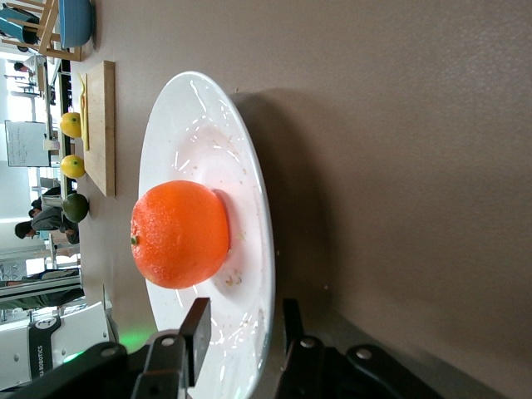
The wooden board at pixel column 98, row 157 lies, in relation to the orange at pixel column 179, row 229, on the left side of it in the image.
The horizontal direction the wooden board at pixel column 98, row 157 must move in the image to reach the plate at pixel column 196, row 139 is right.
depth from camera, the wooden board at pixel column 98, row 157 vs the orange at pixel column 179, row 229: farther
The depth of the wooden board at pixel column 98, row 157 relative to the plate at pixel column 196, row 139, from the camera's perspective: farther.
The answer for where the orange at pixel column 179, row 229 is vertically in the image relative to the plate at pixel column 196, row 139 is down.
